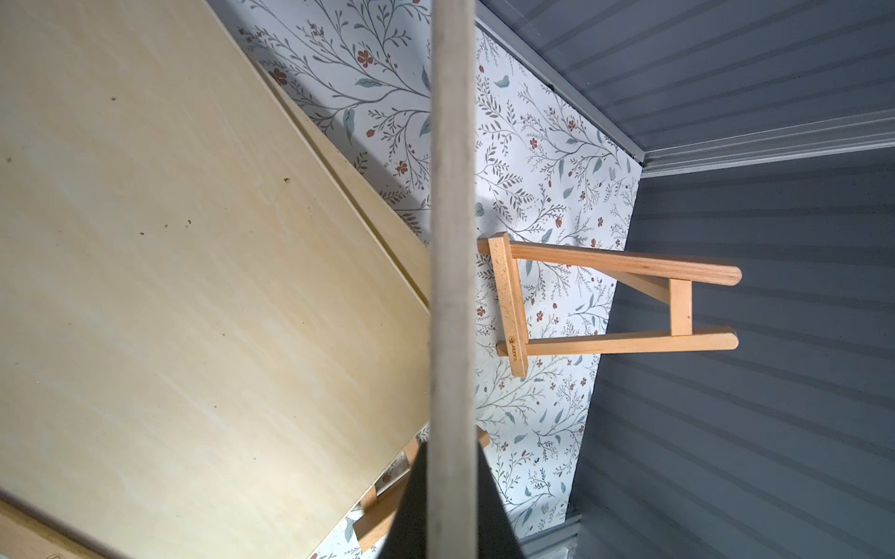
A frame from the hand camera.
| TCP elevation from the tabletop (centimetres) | 27.4 |
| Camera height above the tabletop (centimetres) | 34.6 |
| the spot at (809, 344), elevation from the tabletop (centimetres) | 26.1 |
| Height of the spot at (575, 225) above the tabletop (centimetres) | 0.0 |
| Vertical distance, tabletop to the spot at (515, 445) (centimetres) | 0.0 |
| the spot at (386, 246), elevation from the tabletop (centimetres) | 5.3 |
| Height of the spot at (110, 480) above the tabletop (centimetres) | 5.3 |
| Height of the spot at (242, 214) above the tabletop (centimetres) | 4.9 |
